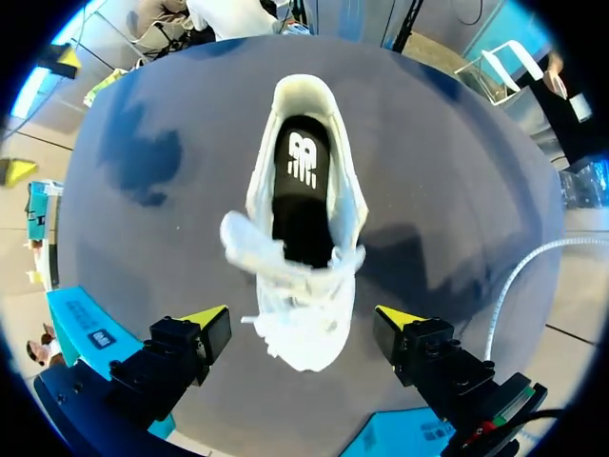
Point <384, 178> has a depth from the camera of 231 mm.
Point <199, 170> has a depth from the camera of 248 mm.
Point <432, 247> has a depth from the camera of 226 mm.
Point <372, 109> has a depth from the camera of 232 mm.
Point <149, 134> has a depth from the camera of 257 mm.
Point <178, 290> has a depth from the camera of 248 mm.
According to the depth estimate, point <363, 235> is 233 mm from the camera.
